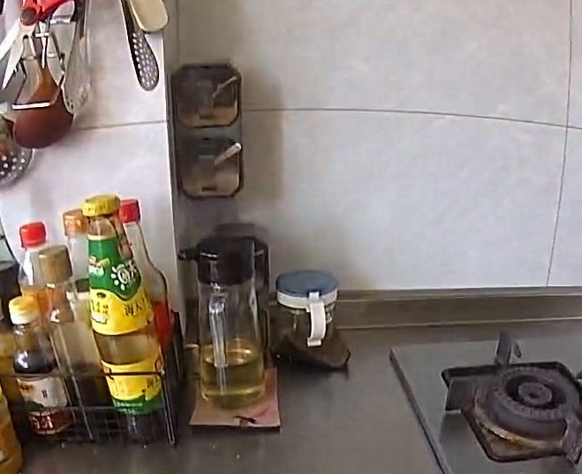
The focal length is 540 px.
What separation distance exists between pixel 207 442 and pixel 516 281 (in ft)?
1.883

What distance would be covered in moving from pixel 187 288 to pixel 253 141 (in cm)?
22.6

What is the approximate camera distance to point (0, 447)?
466 mm

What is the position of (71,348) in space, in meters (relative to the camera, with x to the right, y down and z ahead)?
(-0.231, 0.112, 0.531)

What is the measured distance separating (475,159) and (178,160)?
43.1cm

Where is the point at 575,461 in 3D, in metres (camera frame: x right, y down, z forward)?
(0.305, 0.223, 0.482)

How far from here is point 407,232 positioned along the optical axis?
2.658ft

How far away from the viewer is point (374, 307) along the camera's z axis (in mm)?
819

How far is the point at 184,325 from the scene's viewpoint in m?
0.691

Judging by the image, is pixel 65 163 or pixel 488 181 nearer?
pixel 65 163

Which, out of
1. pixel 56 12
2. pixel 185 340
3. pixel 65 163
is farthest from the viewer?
pixel 185 340

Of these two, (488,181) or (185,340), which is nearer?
(185,340)

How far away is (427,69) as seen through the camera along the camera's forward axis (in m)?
0.740

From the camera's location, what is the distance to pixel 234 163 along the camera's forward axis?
678 millimetres

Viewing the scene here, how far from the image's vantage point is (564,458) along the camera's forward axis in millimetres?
496

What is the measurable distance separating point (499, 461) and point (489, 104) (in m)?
0.507

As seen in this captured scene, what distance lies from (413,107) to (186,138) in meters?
0.323

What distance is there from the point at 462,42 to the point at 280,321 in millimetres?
480

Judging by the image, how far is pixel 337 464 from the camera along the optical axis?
0.519m

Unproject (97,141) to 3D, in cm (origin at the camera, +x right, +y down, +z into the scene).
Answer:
(-22.5, -11.8, 61.0)

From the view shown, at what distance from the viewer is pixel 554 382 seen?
609 mm

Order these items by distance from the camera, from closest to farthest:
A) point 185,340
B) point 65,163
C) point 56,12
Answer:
1. point 56,12
2. point 65,163
3. point 185,340

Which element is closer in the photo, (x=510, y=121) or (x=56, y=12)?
(x=56, y=12)
